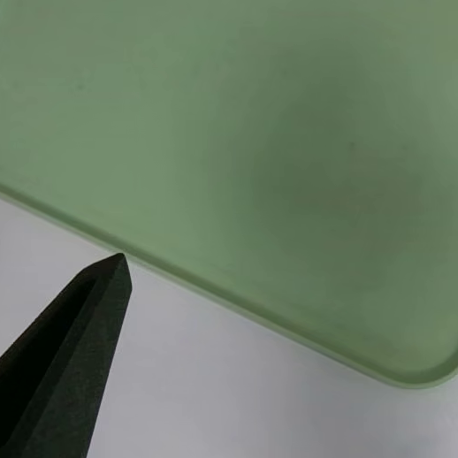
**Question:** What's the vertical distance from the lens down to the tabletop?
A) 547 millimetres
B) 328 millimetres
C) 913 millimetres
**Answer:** B

